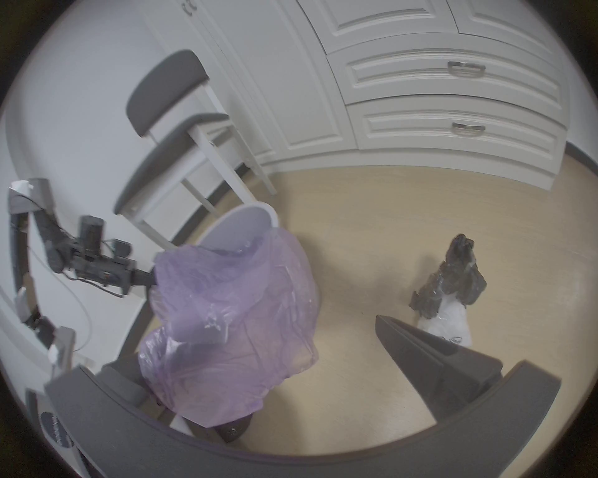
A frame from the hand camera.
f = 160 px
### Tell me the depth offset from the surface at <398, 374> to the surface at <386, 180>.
0.313 m

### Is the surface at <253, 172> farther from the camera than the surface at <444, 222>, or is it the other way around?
The surface at <253, 172>

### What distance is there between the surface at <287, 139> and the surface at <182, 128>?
0.579 m

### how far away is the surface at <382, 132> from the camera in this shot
0.467 m

